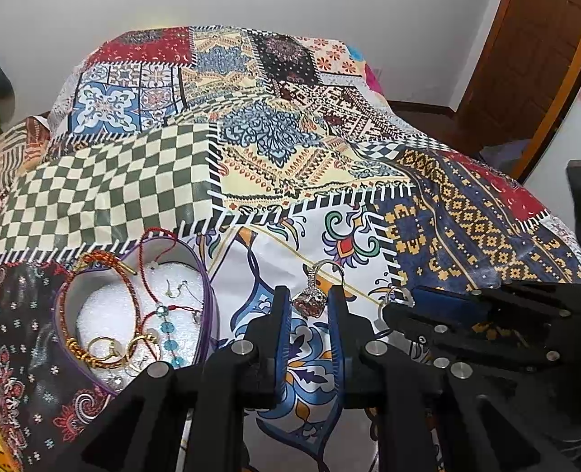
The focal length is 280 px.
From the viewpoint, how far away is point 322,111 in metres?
0.50

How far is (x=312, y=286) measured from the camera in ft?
0.59

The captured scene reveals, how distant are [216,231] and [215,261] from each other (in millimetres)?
19

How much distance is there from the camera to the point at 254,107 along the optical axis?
0.955 ft

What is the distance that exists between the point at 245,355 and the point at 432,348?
90 mm

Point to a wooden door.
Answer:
[536,47]

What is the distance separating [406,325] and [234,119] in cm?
22.4

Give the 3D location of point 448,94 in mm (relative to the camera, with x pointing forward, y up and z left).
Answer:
(1767, 1140, -1259)

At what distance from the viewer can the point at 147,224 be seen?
186 mm

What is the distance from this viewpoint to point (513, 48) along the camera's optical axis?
40.37 inches

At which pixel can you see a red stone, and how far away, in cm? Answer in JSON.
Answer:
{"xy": [309, 301], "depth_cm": 17.6}

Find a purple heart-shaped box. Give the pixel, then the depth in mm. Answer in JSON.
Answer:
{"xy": [208, 295], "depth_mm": 141}

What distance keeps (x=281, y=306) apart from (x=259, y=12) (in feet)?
4.67

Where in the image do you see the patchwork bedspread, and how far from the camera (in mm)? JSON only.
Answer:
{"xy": [265, 160], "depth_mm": 229}

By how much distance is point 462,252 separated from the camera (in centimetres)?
20.5

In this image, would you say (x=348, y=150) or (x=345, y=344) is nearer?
(x=345, y=344)

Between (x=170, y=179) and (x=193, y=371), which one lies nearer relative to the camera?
(x=193, y=371)

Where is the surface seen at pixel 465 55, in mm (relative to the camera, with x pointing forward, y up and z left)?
(1458, 1363, -1302)

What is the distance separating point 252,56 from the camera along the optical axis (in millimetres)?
510

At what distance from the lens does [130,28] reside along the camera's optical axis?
0.84m

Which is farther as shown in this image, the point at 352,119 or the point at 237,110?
the point at 352,119
